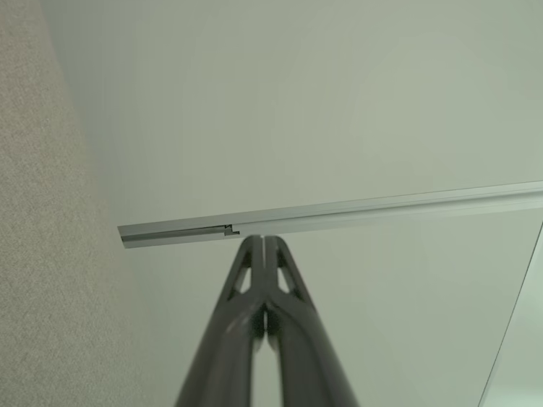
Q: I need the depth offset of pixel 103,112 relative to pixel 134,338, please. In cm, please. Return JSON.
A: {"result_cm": 20.3}
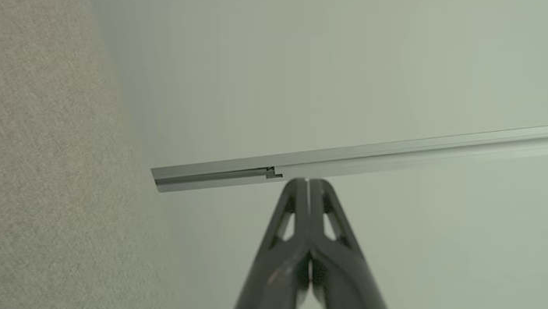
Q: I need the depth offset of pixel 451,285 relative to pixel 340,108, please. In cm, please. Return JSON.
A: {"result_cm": 18.9}
